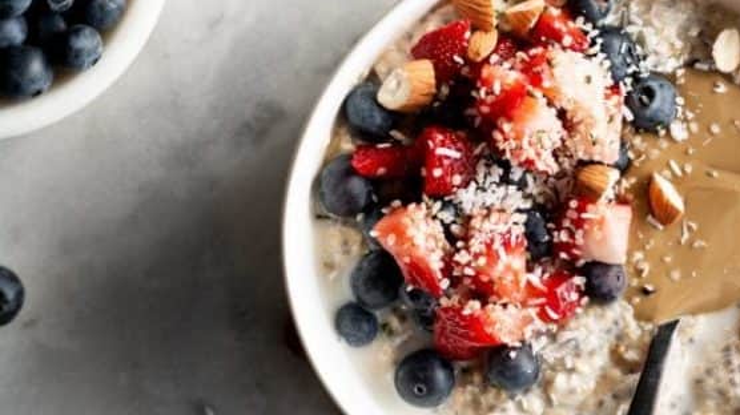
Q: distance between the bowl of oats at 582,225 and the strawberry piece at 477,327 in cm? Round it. 4 cm.
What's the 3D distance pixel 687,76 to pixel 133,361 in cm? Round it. 18 cm.
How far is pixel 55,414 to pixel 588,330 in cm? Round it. 16 cm.
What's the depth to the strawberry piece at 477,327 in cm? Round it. 54 cm.
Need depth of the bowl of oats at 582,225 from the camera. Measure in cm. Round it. 54 cm.
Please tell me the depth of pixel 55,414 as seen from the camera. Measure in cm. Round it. 61 cm.
